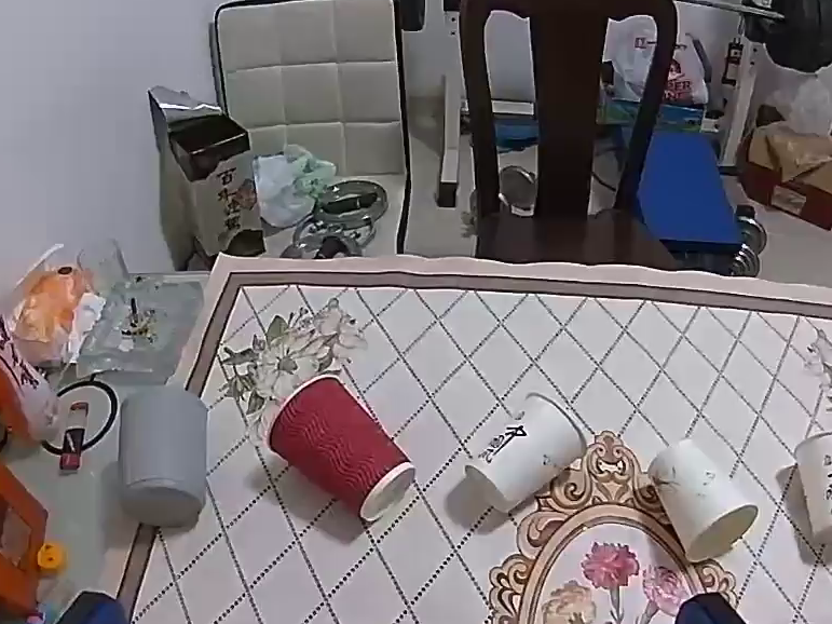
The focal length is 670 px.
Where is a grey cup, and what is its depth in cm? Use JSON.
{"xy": [163, 452], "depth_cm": 54.6}
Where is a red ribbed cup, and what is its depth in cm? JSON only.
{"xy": [339, 449], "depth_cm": 54.4}
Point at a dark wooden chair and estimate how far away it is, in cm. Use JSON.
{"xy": [563, 102], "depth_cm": 117.8}
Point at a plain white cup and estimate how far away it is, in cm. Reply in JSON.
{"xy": [704, 499], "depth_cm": 49.7}
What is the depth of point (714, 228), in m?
1.61
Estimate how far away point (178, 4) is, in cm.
108.3
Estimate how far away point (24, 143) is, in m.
0.73
